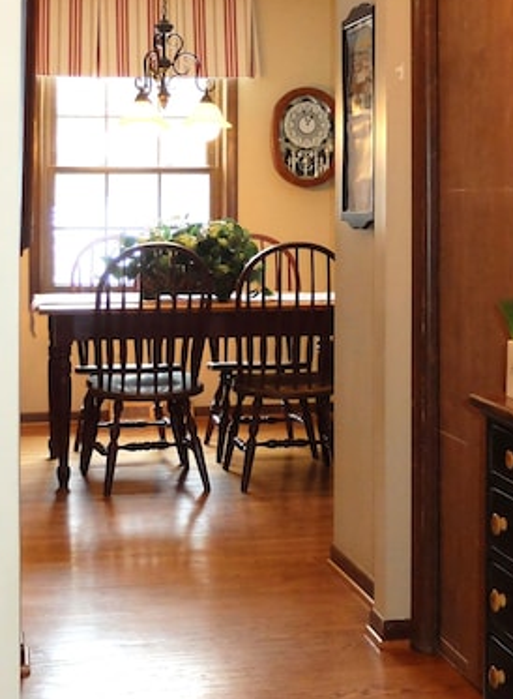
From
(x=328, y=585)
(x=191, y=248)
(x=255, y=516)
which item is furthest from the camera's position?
(x=191, y=248)

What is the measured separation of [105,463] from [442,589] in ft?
10.0

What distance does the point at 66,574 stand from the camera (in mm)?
5159

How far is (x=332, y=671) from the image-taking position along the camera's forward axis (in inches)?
161

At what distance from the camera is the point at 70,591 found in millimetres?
4946

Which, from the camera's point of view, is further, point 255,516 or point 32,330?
point 32,330

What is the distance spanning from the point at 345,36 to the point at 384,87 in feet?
1.96

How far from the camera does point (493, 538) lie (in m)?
2.87

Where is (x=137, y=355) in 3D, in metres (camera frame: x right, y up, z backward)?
(-0.52, -0.02, -6.46)

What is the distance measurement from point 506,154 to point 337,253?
1.52m

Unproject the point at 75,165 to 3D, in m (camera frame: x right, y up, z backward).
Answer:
(-1.08, 1.10, -8.66)

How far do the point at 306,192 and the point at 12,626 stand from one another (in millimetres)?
7384

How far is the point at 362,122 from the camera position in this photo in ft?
15.4

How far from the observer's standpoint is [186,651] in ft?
14.0

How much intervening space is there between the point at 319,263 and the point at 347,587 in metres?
4.27

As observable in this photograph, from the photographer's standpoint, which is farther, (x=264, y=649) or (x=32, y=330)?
(x=32, y=330)

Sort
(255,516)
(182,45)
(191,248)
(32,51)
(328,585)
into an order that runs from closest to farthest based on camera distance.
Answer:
(32,51) → (328,585) → (255,516) → (191,248) → (182,45)

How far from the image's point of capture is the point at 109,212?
8.70 meters

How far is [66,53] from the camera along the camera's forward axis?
8.44 m

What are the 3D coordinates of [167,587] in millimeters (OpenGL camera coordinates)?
(-295, -795, -4966)

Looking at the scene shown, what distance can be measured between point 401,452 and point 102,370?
2.38 metres

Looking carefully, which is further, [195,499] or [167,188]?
[167,188]

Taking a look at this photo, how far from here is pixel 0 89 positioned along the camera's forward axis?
5.35 feet
